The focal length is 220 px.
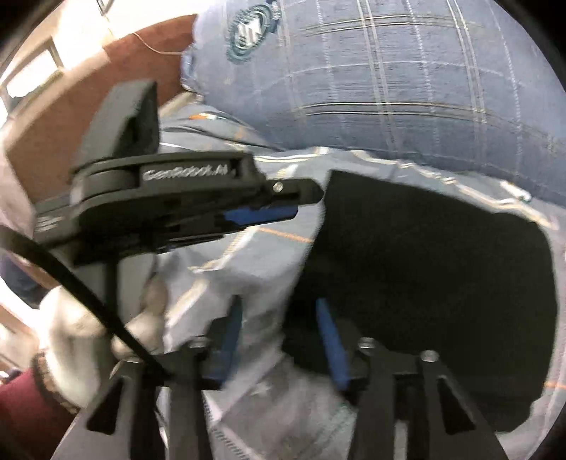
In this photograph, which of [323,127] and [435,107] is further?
[323,127]

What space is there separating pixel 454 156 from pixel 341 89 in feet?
0.693

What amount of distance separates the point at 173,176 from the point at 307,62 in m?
0.365

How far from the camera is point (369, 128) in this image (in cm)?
29.9

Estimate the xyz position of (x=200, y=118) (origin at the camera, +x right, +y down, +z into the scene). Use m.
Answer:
(-0.178, -0.281, 0.407)

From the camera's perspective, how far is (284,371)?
0.504ft

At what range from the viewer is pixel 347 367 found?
6.9 centimetres

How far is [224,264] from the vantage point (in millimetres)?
248

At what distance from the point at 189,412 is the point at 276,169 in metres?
0.371

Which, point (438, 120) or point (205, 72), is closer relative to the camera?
point (438, 120)

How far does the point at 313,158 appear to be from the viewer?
12.58 inches

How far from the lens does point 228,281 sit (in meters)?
0.222

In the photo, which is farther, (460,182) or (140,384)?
(460,182)

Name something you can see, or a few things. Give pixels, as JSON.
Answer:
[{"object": "pants", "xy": [432, 276]}, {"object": "pillow", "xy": [407, 71]}]

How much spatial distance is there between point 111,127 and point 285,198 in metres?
0.106

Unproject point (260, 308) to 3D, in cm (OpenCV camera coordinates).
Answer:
(-1.8, 6.0, 19.3)

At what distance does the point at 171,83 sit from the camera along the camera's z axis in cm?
46.2

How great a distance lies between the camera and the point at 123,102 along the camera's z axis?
75mm
